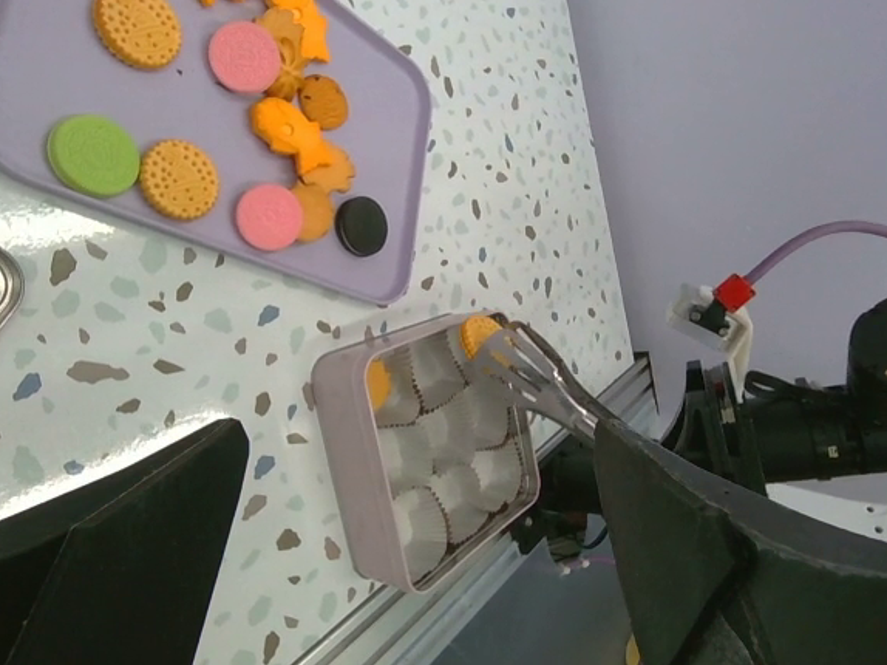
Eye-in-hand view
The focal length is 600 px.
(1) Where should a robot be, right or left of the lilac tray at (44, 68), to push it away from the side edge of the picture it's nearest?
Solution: left
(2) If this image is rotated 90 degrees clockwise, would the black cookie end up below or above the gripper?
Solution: above
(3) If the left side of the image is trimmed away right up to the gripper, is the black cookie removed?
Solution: yes
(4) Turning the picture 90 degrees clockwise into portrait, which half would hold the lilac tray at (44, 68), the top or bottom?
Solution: top
